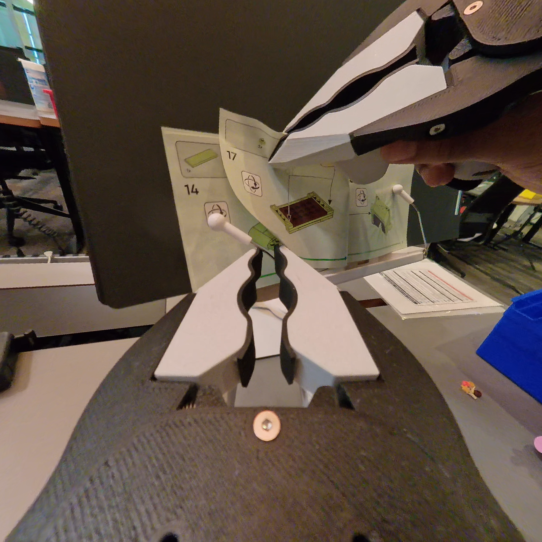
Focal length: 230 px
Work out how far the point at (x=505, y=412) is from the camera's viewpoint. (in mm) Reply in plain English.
Depth: 276 millimeters.
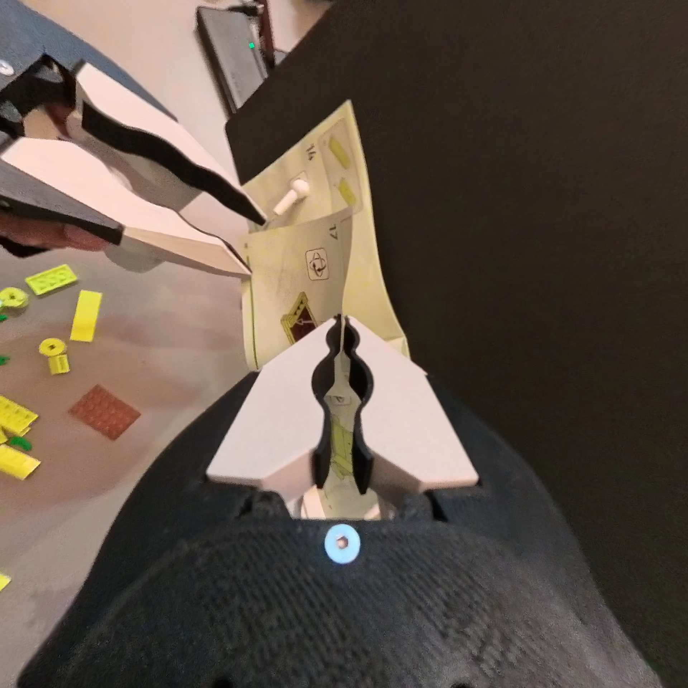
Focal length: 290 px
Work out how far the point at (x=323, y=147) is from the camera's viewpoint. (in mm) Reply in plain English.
Depth: 171 millimeters.
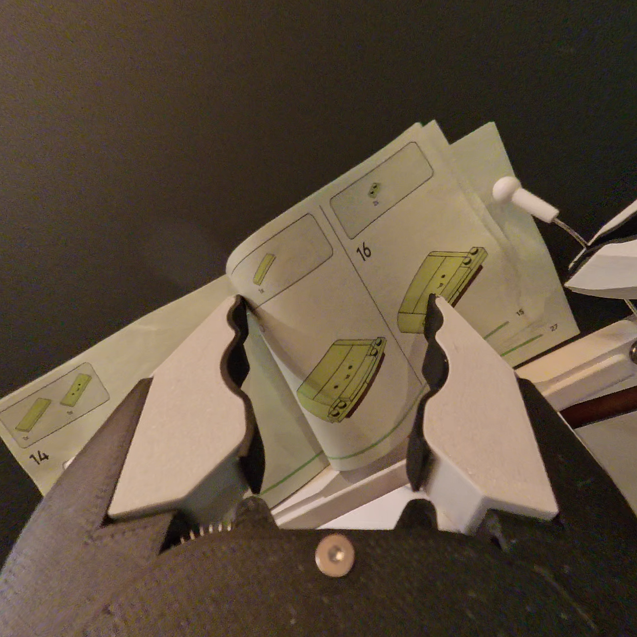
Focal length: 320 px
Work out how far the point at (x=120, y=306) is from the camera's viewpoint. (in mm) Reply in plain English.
Depth: 155 millimeters.
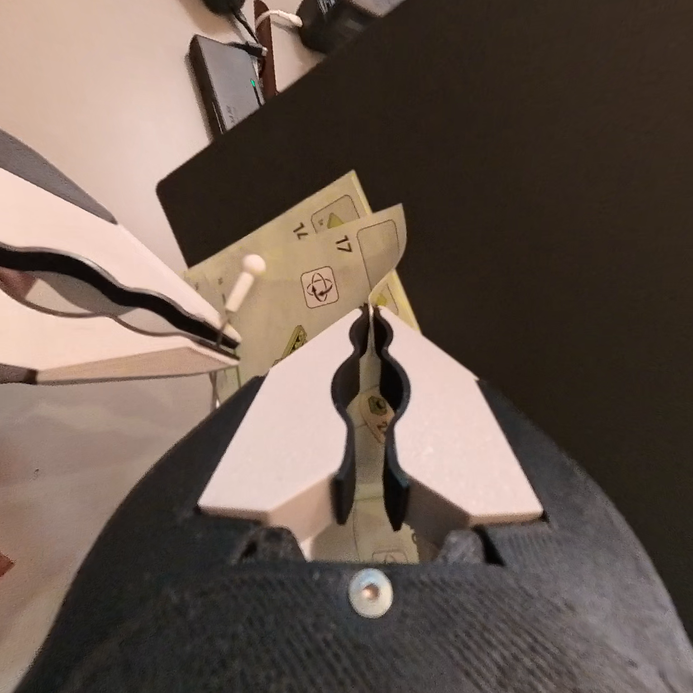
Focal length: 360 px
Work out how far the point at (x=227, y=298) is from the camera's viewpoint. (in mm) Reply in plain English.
Depth: 176 millimeters.
